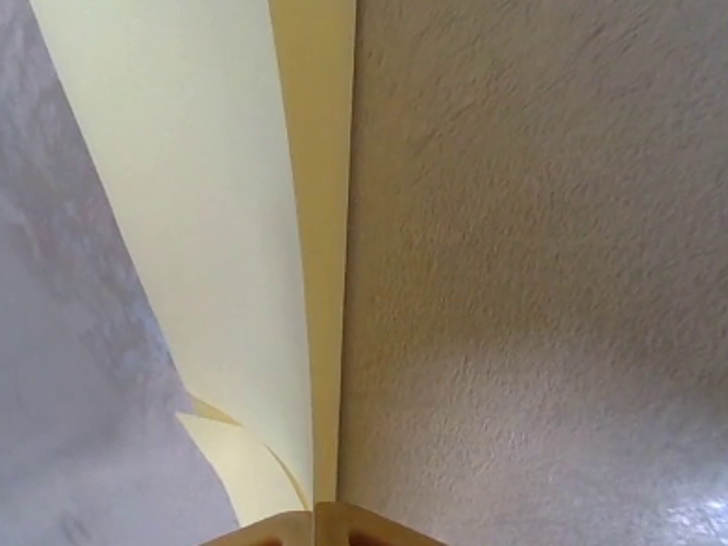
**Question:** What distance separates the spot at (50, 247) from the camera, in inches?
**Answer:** 8.0

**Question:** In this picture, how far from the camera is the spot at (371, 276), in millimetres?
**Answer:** 123

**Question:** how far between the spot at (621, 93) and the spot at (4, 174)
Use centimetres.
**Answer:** 18.3

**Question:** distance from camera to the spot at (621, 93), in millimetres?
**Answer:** 86

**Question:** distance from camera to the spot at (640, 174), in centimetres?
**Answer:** 8.8

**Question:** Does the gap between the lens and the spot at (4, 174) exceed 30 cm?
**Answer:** no

